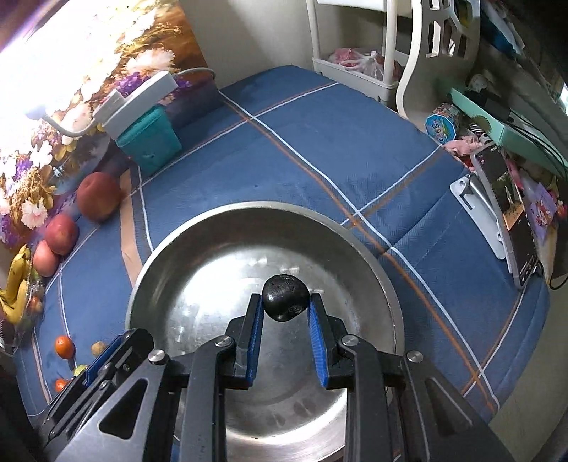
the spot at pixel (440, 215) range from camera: 19.3 centimetres
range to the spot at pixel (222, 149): 27.3 centimetres
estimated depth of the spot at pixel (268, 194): 22.8 centimetres
